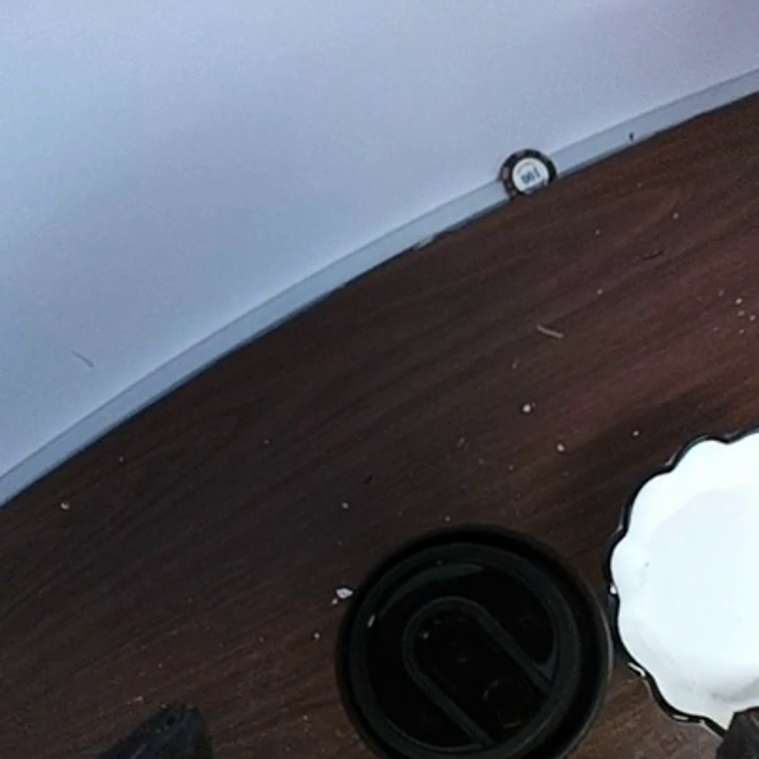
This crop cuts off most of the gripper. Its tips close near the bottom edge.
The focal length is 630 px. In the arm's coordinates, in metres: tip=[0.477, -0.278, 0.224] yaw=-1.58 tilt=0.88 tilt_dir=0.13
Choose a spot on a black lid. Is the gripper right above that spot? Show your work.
Black lid: at (473, 648)
Going straight down, the gripper lands at: (515, 732)
Offset right in the image: about -0.013 m
Offset up in the image: about 0.026 m
Image right, in the arm's axes = (cos(yaw), sin(yaw)) = (cos(-1.58), sin(-1.58)) = (-0.009, -1.000)
Image up, in the arm's axes = (-sin(yaw), cos(yaw)) = (1.000, -0.009)
Move = offset right * image right + offset up * image up = -0.013 * (-0.009, -1.000) + 0.026 * (1.000, -0.009) = (0.026, 0.013) m
Target = tip + move = (0.477, -0.278) + (0.026, 0.013) = (0.503, -0.265) m
Length of the move = sqrt(0.026^2 + 0.013^2) = 0.029 m
Lined up (within 0.02 m)? 0.029 >= 0.02, so no
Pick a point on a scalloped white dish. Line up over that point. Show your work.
Scalloped white dish: at (758, 584)
Going straight down, the gripper lands at: (515, 732)
Offset right in the image: about 0.108 m
Offset up in the image: about 0.058 m
Image right, in the arm's axes = (cos(yaw), sin(yaw)) = (cos(-1.58), sin(-1.58)) = (-0.009, -1.000)
Image up, in the arm's axes = (-sin(yaw), cos(yaw)) = (1.000, -0.009)
Move = offset right * image right + offset up * image up = 0.108 * (-0.009, -1.000) + 0.058 * (1.000, -0.009) = (0.057, -0.109) m
Target = tip + move = (0.477, -0.278) + (0.057, -0.109) = (0.534, -0.387) m
Length of the move = sqrt(0.057^2 + (-0.109)^2) = 0.123 m
Lined up before the move (within 0.02 m)? 0.123 >= 0.02, so no
